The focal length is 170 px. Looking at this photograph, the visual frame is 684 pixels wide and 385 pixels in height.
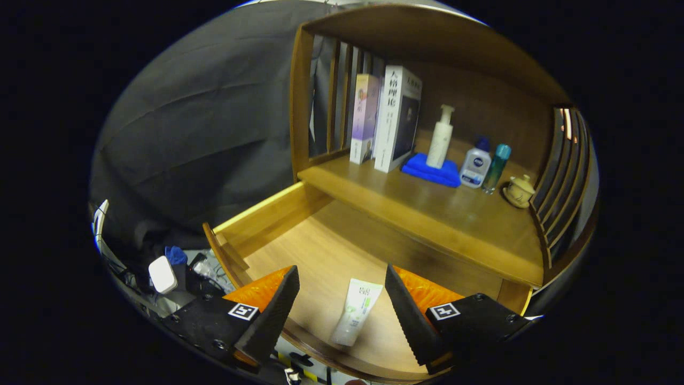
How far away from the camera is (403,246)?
33.9 cm

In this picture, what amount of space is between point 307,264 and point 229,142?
30.30 inches

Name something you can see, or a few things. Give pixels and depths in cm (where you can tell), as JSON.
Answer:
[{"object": "tube", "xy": [355, 311], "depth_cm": 21.7}, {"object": "countertop", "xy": [443, 214], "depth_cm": 25.1}, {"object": "wooden cabinet", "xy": [427, 32]}]

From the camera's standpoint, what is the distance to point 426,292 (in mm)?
90

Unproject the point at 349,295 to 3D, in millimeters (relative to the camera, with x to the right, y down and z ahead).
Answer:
(5, 177, 243)

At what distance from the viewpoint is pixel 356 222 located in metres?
0.399

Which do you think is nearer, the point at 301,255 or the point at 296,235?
the point at 301,255

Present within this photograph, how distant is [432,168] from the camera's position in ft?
1.121

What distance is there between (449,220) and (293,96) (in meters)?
0.353

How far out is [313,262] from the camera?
302mm

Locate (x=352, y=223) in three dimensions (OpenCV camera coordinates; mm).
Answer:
(13, 63, 396)

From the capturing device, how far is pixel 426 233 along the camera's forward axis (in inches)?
8.45

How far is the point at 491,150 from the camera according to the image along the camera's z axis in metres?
0.313

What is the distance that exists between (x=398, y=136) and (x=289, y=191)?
0.255 metres

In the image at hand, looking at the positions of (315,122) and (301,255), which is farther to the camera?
(315,122)

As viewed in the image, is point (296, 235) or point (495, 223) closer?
point (495, 223)

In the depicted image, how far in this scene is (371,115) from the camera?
33.6 cm

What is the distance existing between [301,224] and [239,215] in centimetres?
15.1
